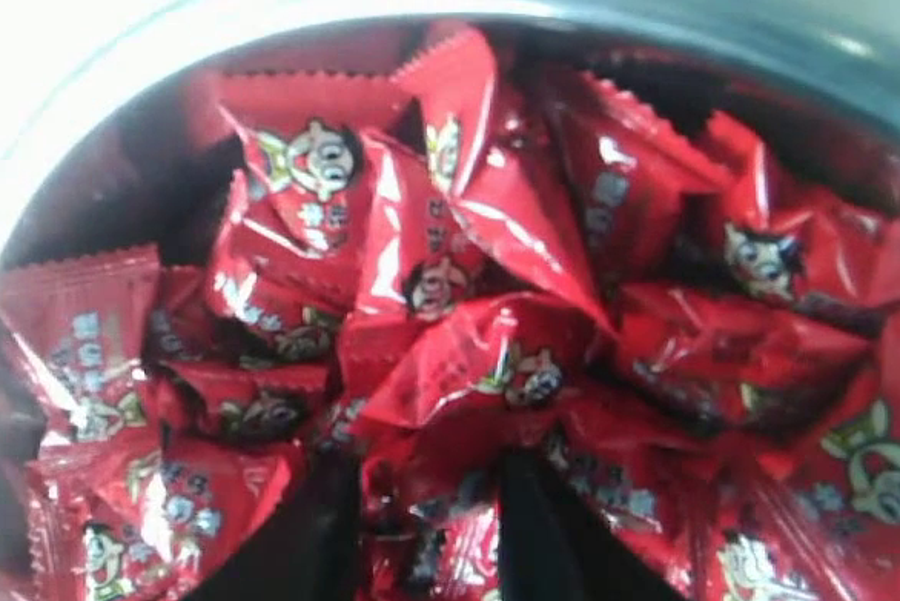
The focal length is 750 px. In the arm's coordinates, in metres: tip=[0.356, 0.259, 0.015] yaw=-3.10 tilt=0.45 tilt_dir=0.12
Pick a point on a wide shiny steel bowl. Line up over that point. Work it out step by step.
Wide shiny steel bowl: pixel (827, 74)
Where the gripper would land: (446, 478)
Gap right in the picture ≈ 0.044 m
Gap up in the picture ≈ 0.068 m
Picture right, in the arm's axes = (cos(yaw), sin(yaw)) = (cos(-3.10), sin(-3.10)) = (-0.999, -0.042)
Picture up, in the arm's axes = (-sin(yaw), cos(yaw)) = (0.042, -0.999)
Move = gap right × picture right + gap up × picture up = 0.044 × (-0.999, -0.042) + 0.068 × (0.042, -0.999) = (-0.041, -0.070) m
Goal = tip + move = (0.356, 0.259) + (-0.041, -0.070) = (0.315, 0.189) m
Distance to move = √((-0.041)² + (-0.070)²) = 0.081 m
Lined up before moving (within 0.02 m)? 0.081 ≥ 0.02, so no
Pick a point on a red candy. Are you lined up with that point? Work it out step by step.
Red candy: pixel (72, 315)
Where the gripper would land: (446, 478)
Gap right in the picture ≈ -0.072 m
Gap up in the picture ≈ 0.018 m
Picture right, in the arm's axes = (cos(yaw), sin(yaw)) = (cos(-3.10), sin(-3.10)) = (-0.999, -0.042)
Picture up, in the arm's axes = (-sin(yaw), cos(yaw)) = (0.042, -0.999)
Move = gap right × picture right + gap up × picture up = -0.072 × (-0.999, -0.042) + 0.018 × (0.042, -0.999) = (0.073, -0.015) m
Goal = tip + move = (0.356, 0.259) + (0.073, -0.015) = (0.429, 0.244) m
Distance to move = √(0.073² + (-0.015)²) = 0.075 m
Lined up (within 0.02 m)? 0.075 ≥ 0.02, so no
